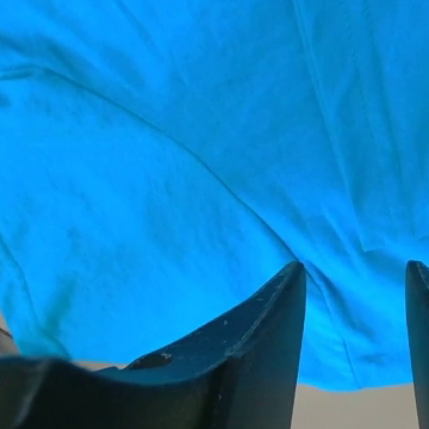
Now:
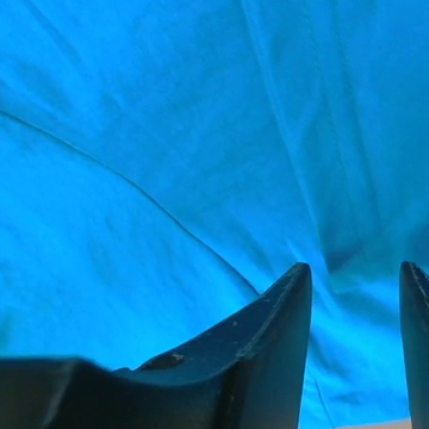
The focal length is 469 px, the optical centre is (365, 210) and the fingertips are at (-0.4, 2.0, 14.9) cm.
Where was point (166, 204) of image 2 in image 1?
[218, 170]
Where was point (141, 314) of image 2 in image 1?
[190, 277]
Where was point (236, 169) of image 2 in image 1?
[279, 138]
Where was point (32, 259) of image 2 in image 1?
[98, 225]
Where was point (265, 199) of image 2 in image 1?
[303, 166]
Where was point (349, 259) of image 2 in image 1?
[376, 219]
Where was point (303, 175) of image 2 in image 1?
[337, 141]
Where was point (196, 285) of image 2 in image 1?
[240, 248]
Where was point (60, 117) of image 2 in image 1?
[134, 93]
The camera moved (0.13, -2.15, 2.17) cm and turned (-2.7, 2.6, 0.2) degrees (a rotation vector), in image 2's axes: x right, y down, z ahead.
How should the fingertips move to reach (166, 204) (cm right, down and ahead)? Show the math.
In image 1: (218, 170)
Lens distortion: small
With the camera's turn undone = (218, 170) rotated by (2.7, -2.6, -0.2) degrees = (193, 147)
Parallax in y = 147 - 204 = -57 px
Pixels from centre = 147 - 210 = -63 px
Depth = (focal length * move down - pixels from centre * move ahead) / parallax = (469 * (-2.15) - (-63) * 2.17) / (-57) = (-1008.35 - (-136.71)) / (-57) = -871.64 / (-57) = 15.3 cm
Right of the camera = (x - centre x) * depth / focal length = (166 - 365) * 15.3 / 469 = -6.5 cm
Down from the camera = (y - centre y) * depth / focal length = (204 - 210) * 15.3 / 469 = -0.2 cm
Offset = (right, down, depth) - fingertips = (-6.5, -0.2, 15.3) - (-0.4, 2.0, 14.9) = (-6.1, -2.2, 0.4) cm
Between the fingers? no
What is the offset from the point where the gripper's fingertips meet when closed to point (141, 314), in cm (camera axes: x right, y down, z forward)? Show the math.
In image 1: (190, 277)
Lens distortion: small
With the camera's turn undone = (190, 277) rotated by (2.7, -2.6, -0.2) degrees = (167, 256)
Parallax in y = 256 - 314 = -58 px
Pixels from centre = 256 - 210 = 46 px
Depth = (focal length * move down - pixels from centre * move ahead) / parallax = (469 * (-2.15) - 46 * 2.17) / (-58) = (-1008.35 - 99.82) / (-58) = -1108.17 / (-58) = 19.1 cm
Right of the camera = (x - centre x) * depth / focal length = (141 - 365) * 19.1 / 469 = -9.1 cm
Down from the camera = (y - centre y) * depth / focal length = (314 - 210) * 19.1 / 469 = 4.2 cm
Offset = (right, down, depth) - fingertips = (-9.1, 4.2, 19.1) - (-0.4, 2.0, 14.9) = (-8.7, 2.2, 4.2) cm
Between the fingers? no
